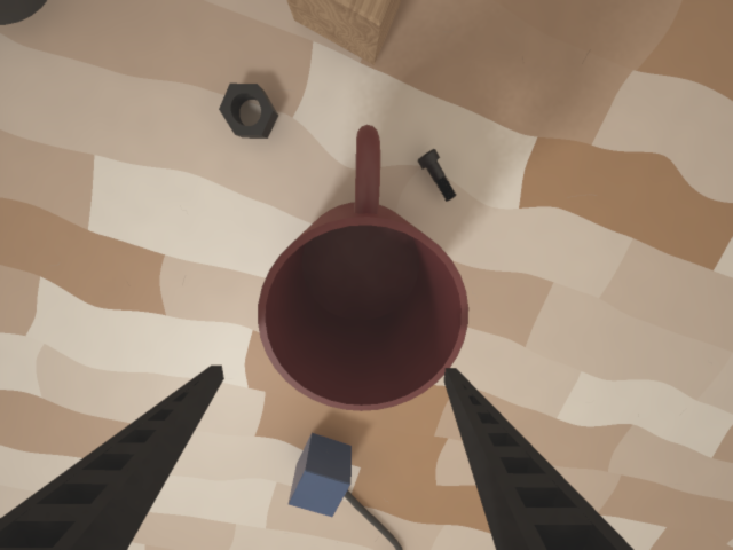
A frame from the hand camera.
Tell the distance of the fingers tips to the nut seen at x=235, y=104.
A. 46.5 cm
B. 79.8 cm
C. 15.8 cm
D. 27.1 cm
C.

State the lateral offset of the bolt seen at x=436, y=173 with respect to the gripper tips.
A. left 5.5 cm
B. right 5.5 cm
B.

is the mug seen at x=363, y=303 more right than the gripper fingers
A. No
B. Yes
B.

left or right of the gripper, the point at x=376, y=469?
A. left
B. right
B.

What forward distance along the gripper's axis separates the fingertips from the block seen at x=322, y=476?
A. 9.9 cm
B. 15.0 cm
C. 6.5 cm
C.

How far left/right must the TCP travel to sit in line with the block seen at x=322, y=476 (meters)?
Left 0.019 m

